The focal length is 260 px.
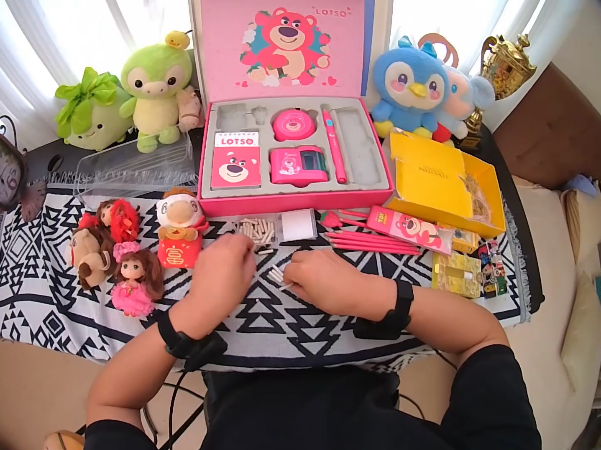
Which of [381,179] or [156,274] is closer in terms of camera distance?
[156,274]

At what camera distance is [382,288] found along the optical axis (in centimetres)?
31.0

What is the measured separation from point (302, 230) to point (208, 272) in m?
0.17

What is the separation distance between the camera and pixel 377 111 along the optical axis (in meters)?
0.48

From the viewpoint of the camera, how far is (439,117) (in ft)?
1.55

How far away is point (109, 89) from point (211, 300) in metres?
0.45

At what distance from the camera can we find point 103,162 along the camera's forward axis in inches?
17.88

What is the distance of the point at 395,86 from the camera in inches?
16.30

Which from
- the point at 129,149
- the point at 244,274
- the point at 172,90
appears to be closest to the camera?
the point at 244,274

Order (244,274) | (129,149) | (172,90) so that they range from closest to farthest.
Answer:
(244,274) < (172,90) < (129,149)

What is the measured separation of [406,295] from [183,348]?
0.30m

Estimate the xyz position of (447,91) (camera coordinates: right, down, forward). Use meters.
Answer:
(0.308, -0.273, 0.412)

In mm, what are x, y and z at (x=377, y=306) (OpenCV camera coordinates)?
(98, 101, 302)

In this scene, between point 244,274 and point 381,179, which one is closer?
point 244,274

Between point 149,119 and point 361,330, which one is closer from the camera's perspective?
point 361,330

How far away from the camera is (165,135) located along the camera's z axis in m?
0.46

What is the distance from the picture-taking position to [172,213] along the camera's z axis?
357 mm

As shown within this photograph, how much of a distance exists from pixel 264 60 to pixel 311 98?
0.12 m

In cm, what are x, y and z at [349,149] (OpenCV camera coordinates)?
(9.1, -13.9, 45.5)

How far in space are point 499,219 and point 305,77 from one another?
0.50 meters

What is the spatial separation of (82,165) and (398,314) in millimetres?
710

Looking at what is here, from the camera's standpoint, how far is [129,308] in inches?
12.49

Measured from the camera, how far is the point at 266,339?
0.36m
